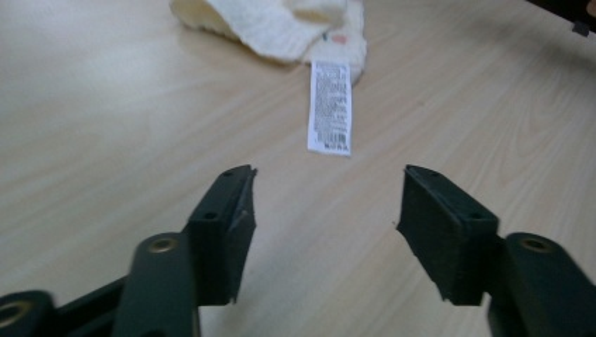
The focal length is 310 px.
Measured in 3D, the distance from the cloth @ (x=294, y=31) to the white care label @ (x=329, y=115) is 9.9 centimetres.
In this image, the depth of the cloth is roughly 25.8 centimetres.
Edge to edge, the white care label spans 2.8 centimetres.
